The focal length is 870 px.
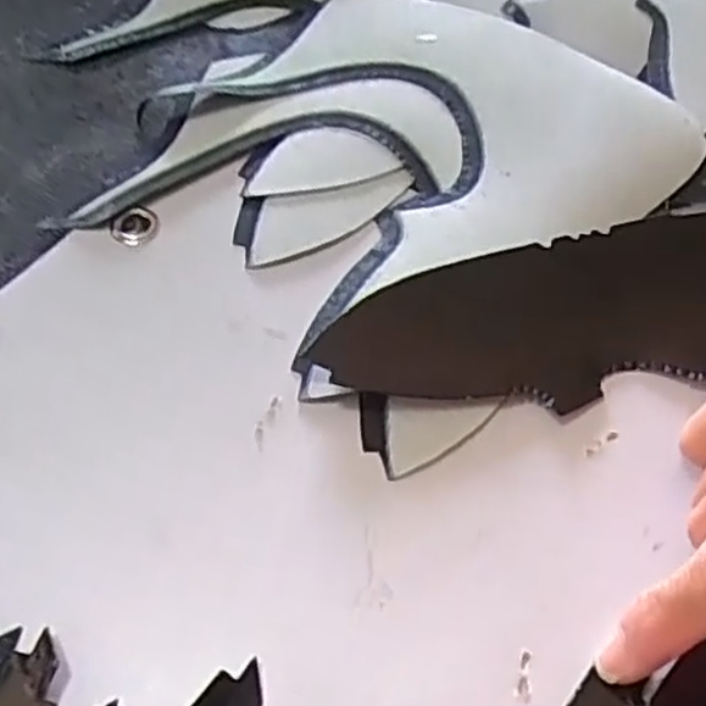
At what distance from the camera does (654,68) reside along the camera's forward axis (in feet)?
1.16

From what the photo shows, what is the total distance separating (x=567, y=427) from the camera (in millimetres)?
254

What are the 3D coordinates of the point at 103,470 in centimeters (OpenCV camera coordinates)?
(-7.1, 3.4, 25.5)

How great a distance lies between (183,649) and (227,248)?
0.448ft

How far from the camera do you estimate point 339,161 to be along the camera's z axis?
12.50 inches

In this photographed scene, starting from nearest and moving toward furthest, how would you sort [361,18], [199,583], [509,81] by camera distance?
[199,583], [509,81], [361,18]

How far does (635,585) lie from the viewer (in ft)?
0.74

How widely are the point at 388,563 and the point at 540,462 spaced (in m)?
0.05

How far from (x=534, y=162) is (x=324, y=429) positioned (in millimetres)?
128

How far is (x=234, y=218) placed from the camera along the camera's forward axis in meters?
0.31

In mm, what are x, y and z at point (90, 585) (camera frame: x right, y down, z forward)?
(-68, 61, 231)

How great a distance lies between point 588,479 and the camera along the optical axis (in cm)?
24.6

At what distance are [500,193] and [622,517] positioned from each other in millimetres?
124

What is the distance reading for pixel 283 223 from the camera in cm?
29.9

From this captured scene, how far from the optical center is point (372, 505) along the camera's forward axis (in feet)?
0.79

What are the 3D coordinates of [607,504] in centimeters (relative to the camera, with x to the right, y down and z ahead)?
(7.3, 4.3, 24.1)

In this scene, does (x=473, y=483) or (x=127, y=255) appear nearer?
(x=473, y=483)

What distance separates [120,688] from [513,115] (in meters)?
0.23

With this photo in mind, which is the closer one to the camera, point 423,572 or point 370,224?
point 423,572

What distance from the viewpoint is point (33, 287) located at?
29.4 centimetres

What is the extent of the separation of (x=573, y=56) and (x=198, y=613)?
10.14 inches

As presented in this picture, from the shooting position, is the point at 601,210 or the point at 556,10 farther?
the point at 556,10

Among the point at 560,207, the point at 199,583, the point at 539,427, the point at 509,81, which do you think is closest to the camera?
the point at 199,583
